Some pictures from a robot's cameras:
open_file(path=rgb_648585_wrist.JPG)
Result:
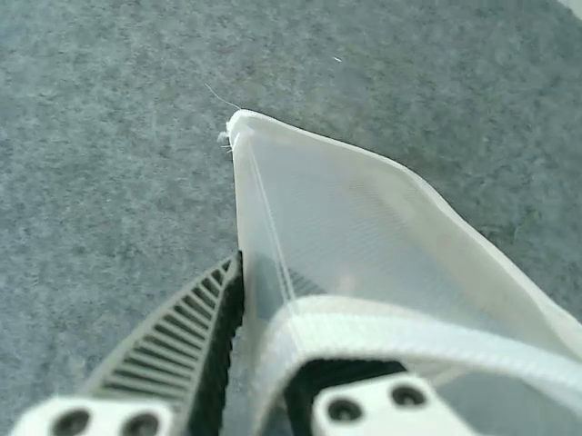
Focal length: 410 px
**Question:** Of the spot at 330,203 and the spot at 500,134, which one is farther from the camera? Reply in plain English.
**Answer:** Between the spot at 500,134 and the spot at 330,203, the one lying at greater depth is the spot at 500,134.

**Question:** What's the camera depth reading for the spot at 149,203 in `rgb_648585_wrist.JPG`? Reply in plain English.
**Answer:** The estimated depth of the spot at 149,203 in `rgb_648585_wrist.JPG` from the camera is 26.7 centimeters.

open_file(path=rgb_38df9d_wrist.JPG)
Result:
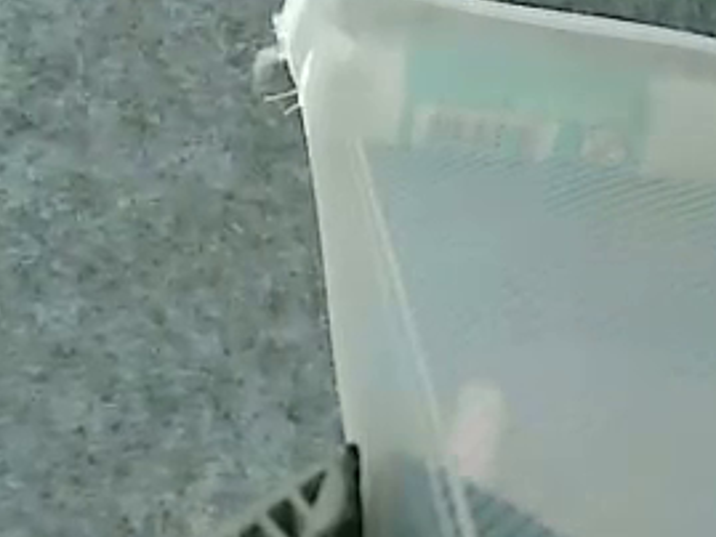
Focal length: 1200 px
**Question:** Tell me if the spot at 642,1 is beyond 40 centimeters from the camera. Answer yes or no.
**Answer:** No

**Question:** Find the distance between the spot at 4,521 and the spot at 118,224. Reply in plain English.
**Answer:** Measured point to point, the spot at 4,521 and the spot at 118,224 are 6.9 centimeters apart.

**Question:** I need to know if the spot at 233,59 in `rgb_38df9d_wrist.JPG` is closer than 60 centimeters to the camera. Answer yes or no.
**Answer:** Yes

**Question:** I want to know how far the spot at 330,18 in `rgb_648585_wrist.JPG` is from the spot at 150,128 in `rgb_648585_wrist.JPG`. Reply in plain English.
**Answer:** The real-world distance between the spot at 330,18 in `rgb_648585_wrist.JPG` and the spot at 150,128 in `rgb_648585_wrist.JPG` is approximately 15.1 centimeters.

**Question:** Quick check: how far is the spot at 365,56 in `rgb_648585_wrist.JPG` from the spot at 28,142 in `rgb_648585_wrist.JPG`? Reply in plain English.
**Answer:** The actual distance between the spot at 365,56 in `rgb_648585_wrist.JPG` and the spot at 28,142 in `rgb_648585_wrist.JPG` is close to 23.4 centimeters.

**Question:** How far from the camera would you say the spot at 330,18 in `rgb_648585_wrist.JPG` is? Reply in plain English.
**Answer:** The z-distance from the camera to the spot at 330,18 in `rgb_648585_wrist.JPG` is 29.9 centimeters.

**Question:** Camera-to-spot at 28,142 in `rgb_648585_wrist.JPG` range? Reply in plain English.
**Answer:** Along the camera's viewing axis, the spot at 28,142 in `rgb_648585_wrist.JPG` is 25.7 centimeters out.

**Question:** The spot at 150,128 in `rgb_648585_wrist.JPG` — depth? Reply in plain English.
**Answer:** The distance from the camera to the spot at 150,128 in `rgb_648585_wrist.JPG` is 27.0 centimeters.

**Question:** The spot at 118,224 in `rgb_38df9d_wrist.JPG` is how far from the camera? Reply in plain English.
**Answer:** The photo places the spot at 118,224 in `rgb_38df9d_wrist.JPG` at a depth of 27.4 centimeters.

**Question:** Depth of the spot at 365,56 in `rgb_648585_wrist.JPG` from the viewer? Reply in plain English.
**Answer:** Measured from the camera, the spot at 365,56 in `rgb_648585_wrist.JPG` is 30.2 centimeters away.

